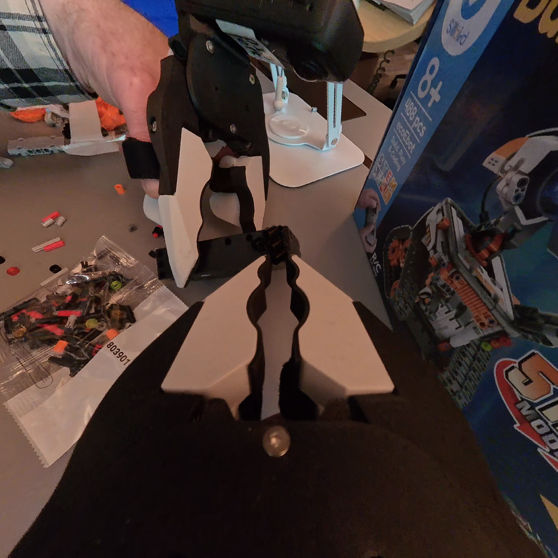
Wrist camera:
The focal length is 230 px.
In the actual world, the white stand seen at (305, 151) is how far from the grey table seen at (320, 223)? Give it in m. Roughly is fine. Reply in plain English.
Straight-line distance, the white stand seen at (305, 151) to the grey table seen at (320, 223): 0.14 m.
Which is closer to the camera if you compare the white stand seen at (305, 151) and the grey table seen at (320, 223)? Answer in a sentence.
Measured from the camera, the closer of the white stand seen at (305, 151) and the grey table seen at (320, 223) is the grey table.
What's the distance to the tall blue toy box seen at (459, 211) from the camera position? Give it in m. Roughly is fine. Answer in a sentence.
In camera coordinates, the tall blue toy box seen at (459, 211) has a depth of 0.14 m.
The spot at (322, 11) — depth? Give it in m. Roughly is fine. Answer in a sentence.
The spot at (322, 11) has a depth from the camera of 0.10 m.
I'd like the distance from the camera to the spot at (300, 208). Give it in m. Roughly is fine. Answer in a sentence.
From the lens, the spot at (300, 208) is about 0.30 m away.
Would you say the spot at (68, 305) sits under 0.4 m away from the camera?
yes
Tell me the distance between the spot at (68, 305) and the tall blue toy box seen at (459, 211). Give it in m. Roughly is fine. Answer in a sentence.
A string stretched from the spot at (68, 305) to the tall blue toy box seen at (459, 211) would measure 0.30 m.
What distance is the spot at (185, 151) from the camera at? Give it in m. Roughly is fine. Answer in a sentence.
The distance from the camera to the spot at (185, 151) comes out to 0.14 m.
